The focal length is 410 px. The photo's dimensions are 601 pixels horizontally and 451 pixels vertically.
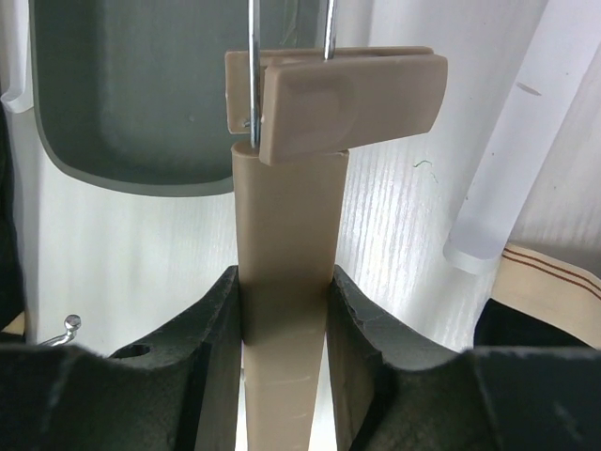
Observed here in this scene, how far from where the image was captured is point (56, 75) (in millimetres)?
345

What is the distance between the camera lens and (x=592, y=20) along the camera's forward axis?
0.194m

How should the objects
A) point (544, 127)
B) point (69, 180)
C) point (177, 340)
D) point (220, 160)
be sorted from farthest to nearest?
point (69, 180)
point (220, 160)
point (544, 127)
point (177, 340)

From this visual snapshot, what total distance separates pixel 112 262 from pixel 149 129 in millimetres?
146

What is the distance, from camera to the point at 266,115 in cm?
9.0

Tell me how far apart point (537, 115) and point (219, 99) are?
221mm

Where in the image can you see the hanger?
(287, 197)

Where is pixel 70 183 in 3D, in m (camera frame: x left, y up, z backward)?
(0.247, 0.045, -0.428)

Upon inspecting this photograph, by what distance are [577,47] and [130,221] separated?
14.32 inches

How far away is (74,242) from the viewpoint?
1.427ft

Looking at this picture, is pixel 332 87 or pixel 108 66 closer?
pixel 332 87

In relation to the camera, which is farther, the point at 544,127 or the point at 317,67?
the point at 544,127

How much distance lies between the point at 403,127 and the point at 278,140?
0.037 metres

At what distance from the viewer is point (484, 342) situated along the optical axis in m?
0.234

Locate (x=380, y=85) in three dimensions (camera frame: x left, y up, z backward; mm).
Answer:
(-19, 34, -98)

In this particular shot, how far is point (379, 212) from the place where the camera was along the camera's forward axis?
0.272 m

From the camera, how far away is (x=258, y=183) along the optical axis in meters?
0.101

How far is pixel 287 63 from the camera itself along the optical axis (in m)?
0.093
